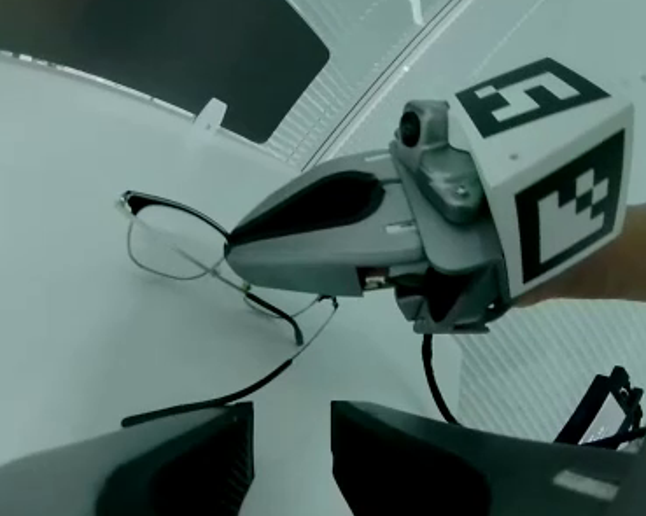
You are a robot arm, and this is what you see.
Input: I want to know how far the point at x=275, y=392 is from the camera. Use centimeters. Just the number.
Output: 14.4
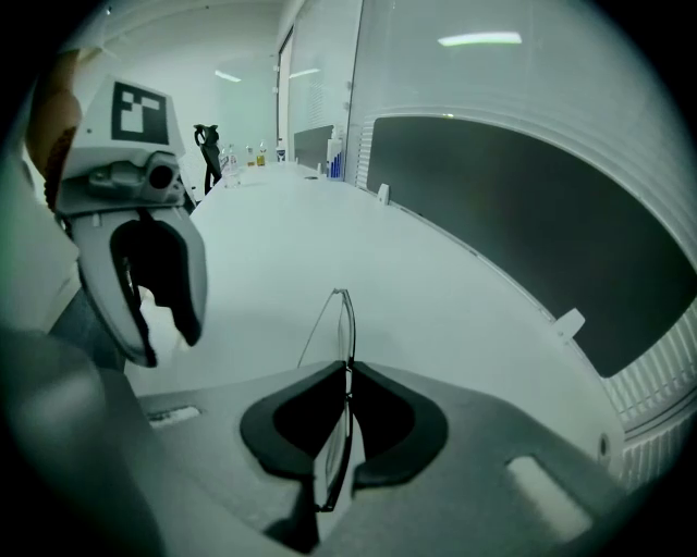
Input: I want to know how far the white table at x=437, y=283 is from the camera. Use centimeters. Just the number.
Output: 22.3
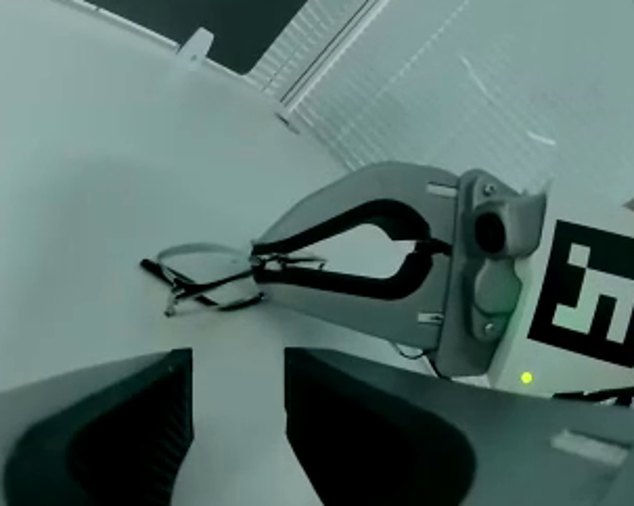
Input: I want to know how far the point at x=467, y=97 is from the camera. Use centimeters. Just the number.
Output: 62.3
